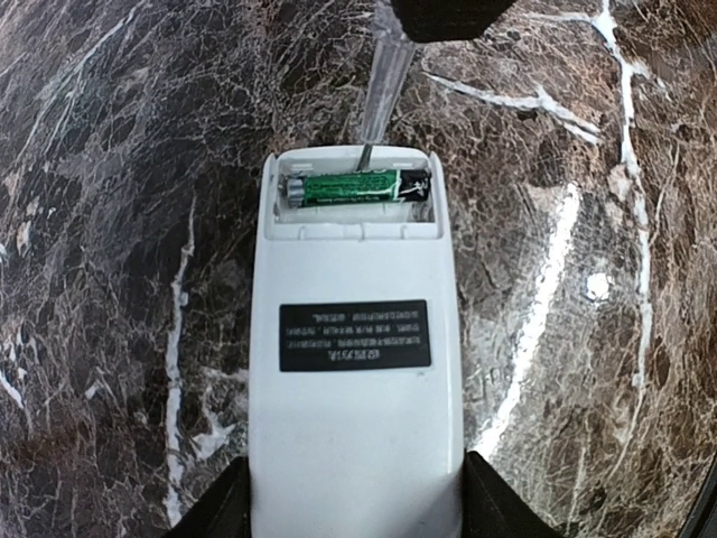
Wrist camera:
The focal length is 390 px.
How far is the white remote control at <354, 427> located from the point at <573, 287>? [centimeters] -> About 9 cm.
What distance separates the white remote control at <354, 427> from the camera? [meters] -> Looks like 0.08 m.
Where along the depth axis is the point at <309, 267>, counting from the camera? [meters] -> Maybe 0.10 m.
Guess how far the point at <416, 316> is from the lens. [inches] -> Maybe 4 in.
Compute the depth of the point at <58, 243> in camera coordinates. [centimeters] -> 13 cm, roughly.
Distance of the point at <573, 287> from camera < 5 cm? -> Nope
